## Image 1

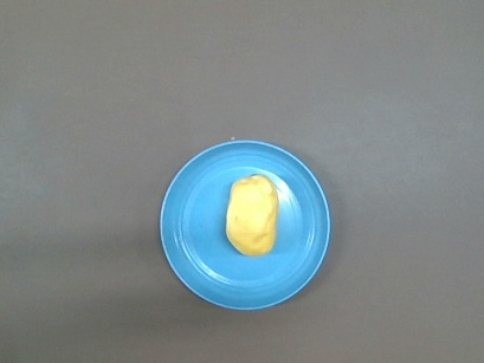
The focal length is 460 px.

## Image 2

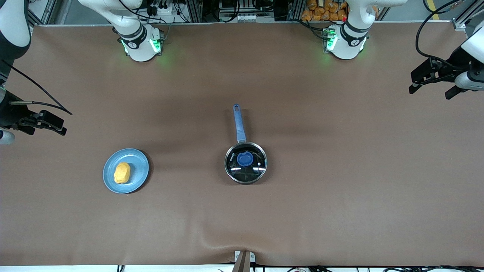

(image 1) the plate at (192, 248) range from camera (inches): 21.7
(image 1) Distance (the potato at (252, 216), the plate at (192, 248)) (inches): 3.8
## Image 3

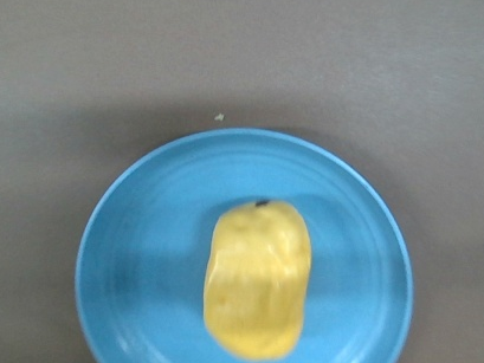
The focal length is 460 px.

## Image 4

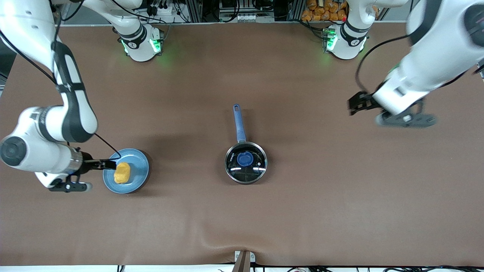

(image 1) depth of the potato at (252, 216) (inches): 19.7
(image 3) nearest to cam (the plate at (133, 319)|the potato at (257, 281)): potato
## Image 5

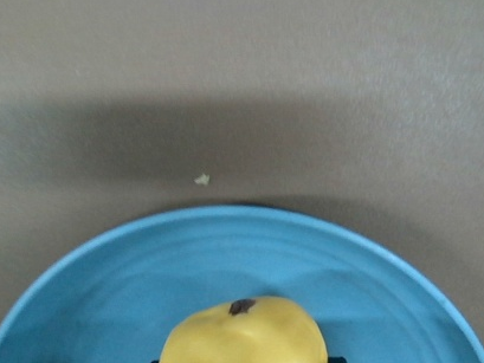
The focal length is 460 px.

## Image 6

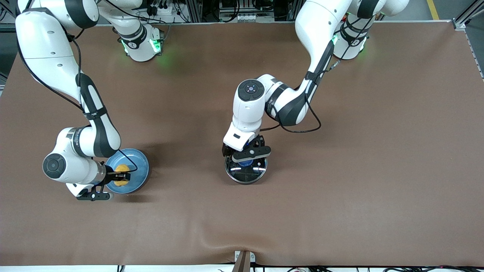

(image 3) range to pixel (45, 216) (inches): 11.7
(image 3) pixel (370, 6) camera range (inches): 9.9
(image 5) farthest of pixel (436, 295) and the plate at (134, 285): plate at (134, 285)
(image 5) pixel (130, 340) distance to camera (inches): 7.0
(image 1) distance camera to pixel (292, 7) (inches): 21.7
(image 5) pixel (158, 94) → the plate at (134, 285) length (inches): 2.8
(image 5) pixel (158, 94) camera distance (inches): 6.8
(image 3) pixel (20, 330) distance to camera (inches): 12.3
